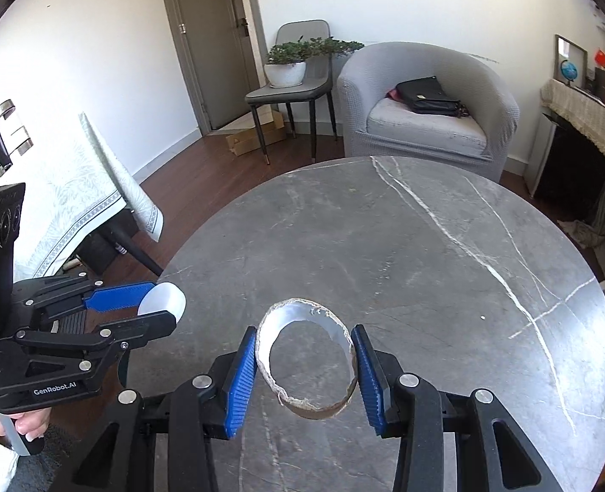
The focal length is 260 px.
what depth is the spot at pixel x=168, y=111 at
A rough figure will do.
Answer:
Looks like 176 cm.
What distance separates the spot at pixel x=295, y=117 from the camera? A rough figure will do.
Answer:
I'd say 165 cm.
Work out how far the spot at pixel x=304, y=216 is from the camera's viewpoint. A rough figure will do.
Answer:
Close to 27 cm.
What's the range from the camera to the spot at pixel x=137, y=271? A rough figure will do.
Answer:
I'd estimate 101 cm.
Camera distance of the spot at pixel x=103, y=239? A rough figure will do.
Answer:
Close to 102 cm.
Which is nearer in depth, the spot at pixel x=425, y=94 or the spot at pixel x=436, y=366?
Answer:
Closer: the spot at pixel x=436, y=366
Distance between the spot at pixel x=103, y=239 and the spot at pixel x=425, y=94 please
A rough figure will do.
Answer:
Straight line: 166 cm.
